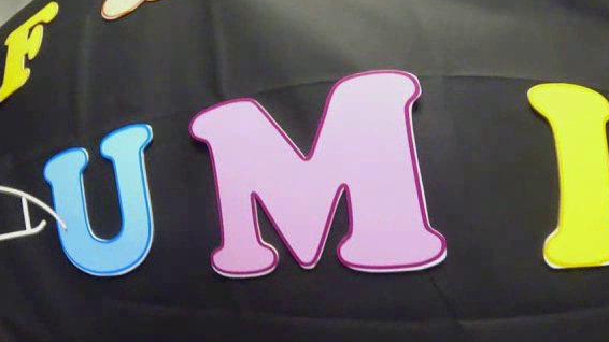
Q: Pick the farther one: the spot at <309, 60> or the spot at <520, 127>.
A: The spot at <309, 60>.
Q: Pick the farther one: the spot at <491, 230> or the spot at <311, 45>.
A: The spot at <311, 45>.
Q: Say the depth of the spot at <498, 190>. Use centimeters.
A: ~39.0 centimeters.
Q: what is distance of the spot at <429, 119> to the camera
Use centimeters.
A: ~42.2 centimeters.
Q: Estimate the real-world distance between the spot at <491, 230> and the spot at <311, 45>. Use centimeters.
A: ~37.4 centimeters.
